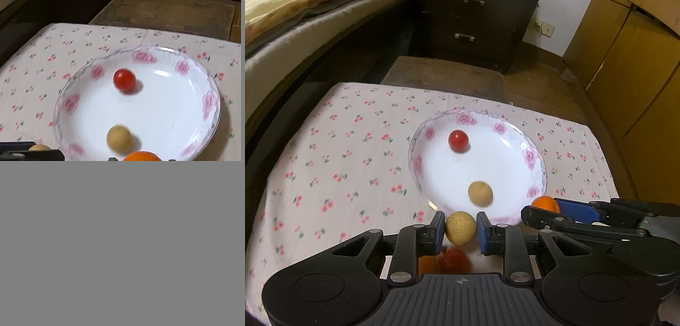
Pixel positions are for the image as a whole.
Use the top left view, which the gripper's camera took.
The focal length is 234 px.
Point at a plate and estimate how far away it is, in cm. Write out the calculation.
Position in the image: (211, 99)
Edge pixels: (54, 113), (221, 103)
Apparent size = √((221 - 54)² + (113 - 103)²) = 167 px
Physical size ≈ 18.6 cm
Depth = focal length · physical size / apparent size = 234 · 18.6 / 167 = 26.1 cm
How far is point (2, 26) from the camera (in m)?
0.377
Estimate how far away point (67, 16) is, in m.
0.537
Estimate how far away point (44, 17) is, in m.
0.465
